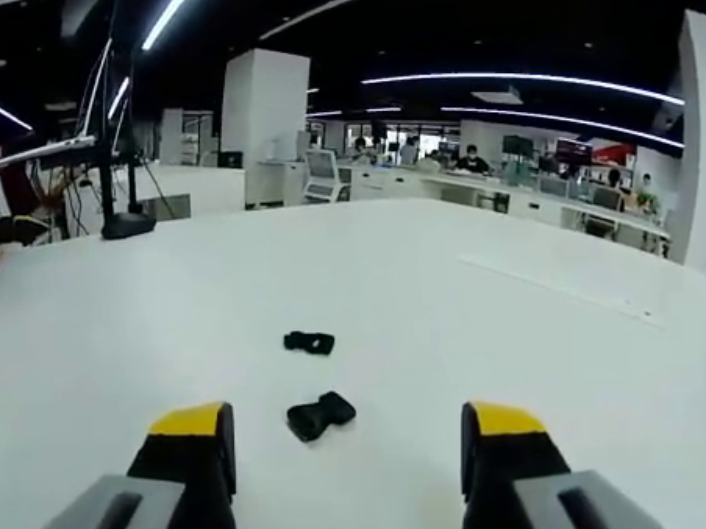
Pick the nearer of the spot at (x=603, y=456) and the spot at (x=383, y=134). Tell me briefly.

The closer one is the spot at (x=603, y=456).

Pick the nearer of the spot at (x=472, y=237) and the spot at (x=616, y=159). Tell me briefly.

The closer one is the spot at (x=472, y=237).

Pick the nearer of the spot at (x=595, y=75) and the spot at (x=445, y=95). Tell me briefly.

The closer one is the spot at (x=595, y=75).

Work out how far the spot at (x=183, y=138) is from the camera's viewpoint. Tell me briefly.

Estimated at 4.70 m.

